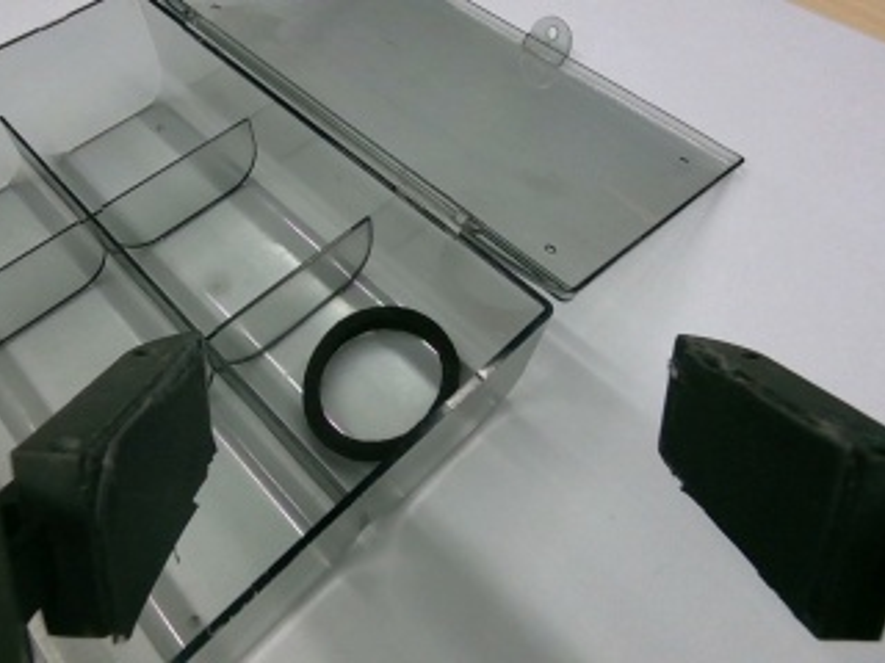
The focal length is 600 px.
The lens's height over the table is 16.3 centimeters.
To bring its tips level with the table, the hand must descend 6.1 centimeters.
